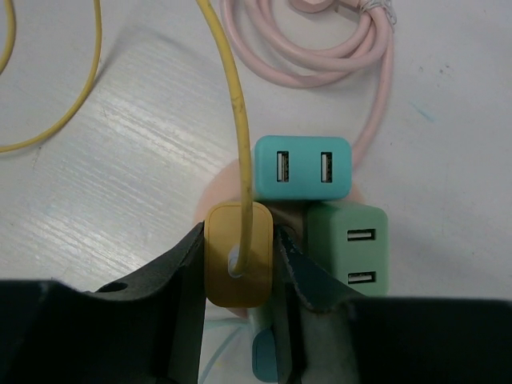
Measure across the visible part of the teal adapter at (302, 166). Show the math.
Real span ≈ 2.7 cm
Endpoints: (302, 136), (302, 199)
Apparent span = 199 − 136 = 63 px
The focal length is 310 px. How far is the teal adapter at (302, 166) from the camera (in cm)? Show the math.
Distance from the camera = focal length × real span ÷ apparent span = 310 × 2.7 ÷ 63 = 13.3 cm
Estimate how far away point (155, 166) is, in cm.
18.1
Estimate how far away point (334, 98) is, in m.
0.184
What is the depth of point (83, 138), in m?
0.178
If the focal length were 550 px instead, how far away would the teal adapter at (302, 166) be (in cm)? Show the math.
Distance from the camera = focal length × real span ÷ apparent span = 550 × 2.7 ÷ 63 = 23.6 cm
